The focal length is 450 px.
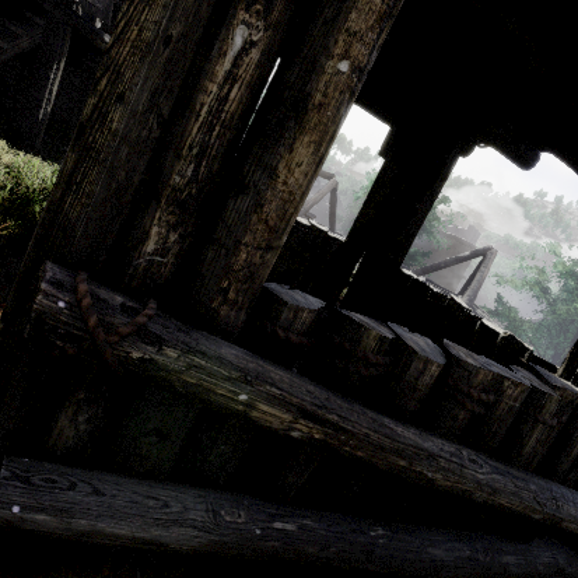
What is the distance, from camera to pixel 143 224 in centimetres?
147

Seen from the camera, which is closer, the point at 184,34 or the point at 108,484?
the point at 184,34

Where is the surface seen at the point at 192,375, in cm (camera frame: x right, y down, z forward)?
(-32, 28, 143)

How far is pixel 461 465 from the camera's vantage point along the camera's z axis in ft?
6.65

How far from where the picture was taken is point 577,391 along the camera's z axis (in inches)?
99.2

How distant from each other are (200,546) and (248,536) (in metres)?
0.18

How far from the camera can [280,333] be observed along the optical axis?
1.68 meters

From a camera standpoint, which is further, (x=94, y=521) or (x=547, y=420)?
(x=547, y=420)

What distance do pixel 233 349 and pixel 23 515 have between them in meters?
0.85

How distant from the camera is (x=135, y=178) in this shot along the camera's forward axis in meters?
1.40

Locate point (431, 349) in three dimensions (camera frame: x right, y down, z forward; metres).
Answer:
(0.63, 0.27, 2.03)

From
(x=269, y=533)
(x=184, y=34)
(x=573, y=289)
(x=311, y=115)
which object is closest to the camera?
(x=184, y=34)

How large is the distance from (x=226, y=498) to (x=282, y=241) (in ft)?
3.39

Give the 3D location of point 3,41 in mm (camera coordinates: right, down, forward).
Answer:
(-3950, -3416, 5946)

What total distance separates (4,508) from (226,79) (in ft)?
4.98

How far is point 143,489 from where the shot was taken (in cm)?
160

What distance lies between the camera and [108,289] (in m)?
1.37

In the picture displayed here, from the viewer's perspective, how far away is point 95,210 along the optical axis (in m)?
1.39

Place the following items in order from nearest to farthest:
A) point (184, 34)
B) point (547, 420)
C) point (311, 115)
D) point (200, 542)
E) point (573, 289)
point (184, 34)
point (311, 115)
point (200, 542)
point (547, 420)
point (573, 289)

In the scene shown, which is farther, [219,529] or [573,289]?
[573,289]

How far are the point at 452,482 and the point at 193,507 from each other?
3.71 feet

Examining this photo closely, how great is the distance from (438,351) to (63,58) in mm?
7782

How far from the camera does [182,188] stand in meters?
1.45
